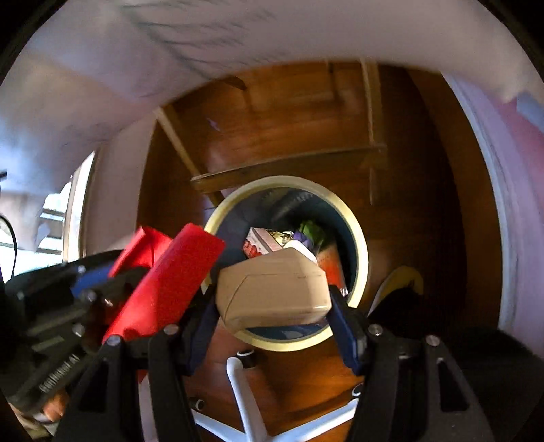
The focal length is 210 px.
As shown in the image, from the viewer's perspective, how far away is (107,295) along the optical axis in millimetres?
94

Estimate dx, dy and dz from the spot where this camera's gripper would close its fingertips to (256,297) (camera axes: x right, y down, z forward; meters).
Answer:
(-0.009, -0.005, -0.028)

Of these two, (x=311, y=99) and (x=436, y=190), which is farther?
(x=311, y=99)

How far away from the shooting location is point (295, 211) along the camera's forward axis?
1.269 ft

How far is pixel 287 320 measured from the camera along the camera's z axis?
10.1 cm

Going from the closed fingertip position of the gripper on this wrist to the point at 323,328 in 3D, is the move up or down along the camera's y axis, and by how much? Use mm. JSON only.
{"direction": "down", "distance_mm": 84}

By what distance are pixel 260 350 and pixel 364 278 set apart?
402 millimetres

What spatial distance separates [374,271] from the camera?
1.451 feet

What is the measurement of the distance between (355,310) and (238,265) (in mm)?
68

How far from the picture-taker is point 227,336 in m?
0.536

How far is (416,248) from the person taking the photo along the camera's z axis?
415 millimetres

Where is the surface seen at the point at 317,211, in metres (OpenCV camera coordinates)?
(0.075, -0.038, 0.349)

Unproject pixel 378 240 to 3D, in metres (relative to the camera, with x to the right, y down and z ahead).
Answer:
(0.250, 0.015, 0.448)

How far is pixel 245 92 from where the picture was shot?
2.104ft

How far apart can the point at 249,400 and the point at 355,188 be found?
0.604 metres

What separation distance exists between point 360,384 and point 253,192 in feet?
1.720

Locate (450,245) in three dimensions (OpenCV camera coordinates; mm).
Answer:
(444, 29, 381)

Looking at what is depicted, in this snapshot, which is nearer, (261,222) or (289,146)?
(261,222)

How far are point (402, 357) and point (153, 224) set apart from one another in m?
0.796

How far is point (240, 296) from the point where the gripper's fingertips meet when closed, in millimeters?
33

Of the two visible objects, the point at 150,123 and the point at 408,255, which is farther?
the point at 150,123

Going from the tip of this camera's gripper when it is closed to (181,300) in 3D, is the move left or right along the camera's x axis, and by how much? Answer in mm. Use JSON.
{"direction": "left", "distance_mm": 44}

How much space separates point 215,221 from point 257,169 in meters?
0.157

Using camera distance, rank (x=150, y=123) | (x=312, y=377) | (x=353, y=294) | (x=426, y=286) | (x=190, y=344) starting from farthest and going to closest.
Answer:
(x=150, y=123)
(x=312, y=377)
(x=426, y=286)
(x=353, y=294)
(x=190, y=344)

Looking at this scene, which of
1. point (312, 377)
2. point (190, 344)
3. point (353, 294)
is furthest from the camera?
point (312, 377)

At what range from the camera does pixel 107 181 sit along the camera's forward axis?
1.634 ft

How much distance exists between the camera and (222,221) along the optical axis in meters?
0.314
